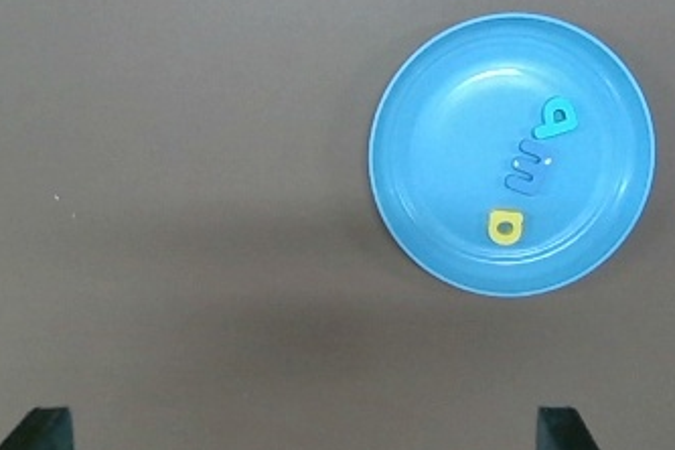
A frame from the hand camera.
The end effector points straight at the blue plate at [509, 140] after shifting 118 mm to the right and 19 mm up.
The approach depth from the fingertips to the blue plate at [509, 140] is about 396 mm.
